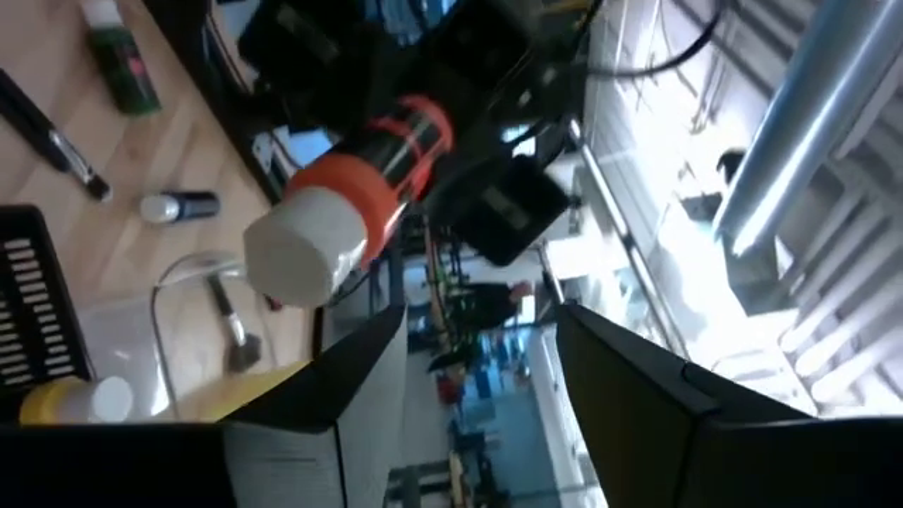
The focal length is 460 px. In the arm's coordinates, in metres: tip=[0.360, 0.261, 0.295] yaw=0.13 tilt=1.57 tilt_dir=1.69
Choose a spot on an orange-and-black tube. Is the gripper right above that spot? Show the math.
Orange-and-black tube: at (374, 168)
Going straight down, the gripper lands: left of the image
Gap right in the image ≈ -0.036 m, ignoring height (the point only appears right of the landing spot because of the viewpoint)
Gap up in the image ≈ 0.049 m
Image right, in the arm's axes = (cos(yaw), sin(yaw)) = (cos(0.13), sin(0.13)) = (0.992, 0.130)
Image up, in the arm's axes = (-sin(yaw), cos(yaw)) = (-0.130, 0.992)
Move = gap right × image right + gap up × image up = -0.036 × (0.992, 0.130) + 0.049 × (-0.130, 0.992) = (-0.042, 0.044) m
Goal = tip + move = (0.360, 0.261) + (-0.042, 0.044) = (0.318, 0.305) m
Distance to move = √((-0.042)² + 0.044²) = 0.061 m
Lined up (within 0.02 m)? 0.061 ≥ 0.02, so no
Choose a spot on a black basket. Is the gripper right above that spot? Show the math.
Black basket: at (43, 343)
Going straight down, the gripper lands: left of the image
Gap right in the image ≈ 0.036 m
Gap up in the image ≈ 0.150 m
Image right, in the arm's axes = (cos(yaw), sin(yaw)) = (cos(0.13), sin(0.13)) = (0.992, 0.130)
Image up, in the arm's axes = (-sin(yaw), cos(yaw)) = (-0.130, 0.992)
Move = gap right × image right + gap up × image up = 0.036 × (0.992, 0.130) + 0.150 × (-0.130, 0.992) = (0.016, 0.153) m
Goal = tip + move = (0.360, 0.261) + (0.016, 0.153) = (0.376, 0.414) m
Distance to move = √(0.016² + 0.153²) = 0.154 m
Lined up (within 0.02 m)? 0.154 ≥ 0.02, so no
